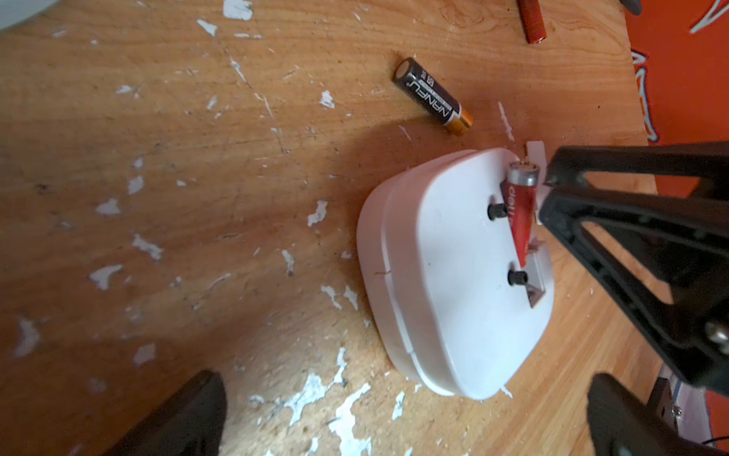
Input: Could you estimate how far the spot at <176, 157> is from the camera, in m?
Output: Approx. 0.114 meters.
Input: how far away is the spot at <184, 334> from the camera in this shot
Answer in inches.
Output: Approx. 4.5 inches.
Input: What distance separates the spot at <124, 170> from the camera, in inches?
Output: Approx. 4.2 inches.
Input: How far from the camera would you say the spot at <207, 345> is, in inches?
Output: Approx. 4.6 inches.
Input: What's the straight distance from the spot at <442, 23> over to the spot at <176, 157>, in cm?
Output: Approx. 15.8 centimeters.
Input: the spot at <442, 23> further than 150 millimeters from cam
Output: Yep.
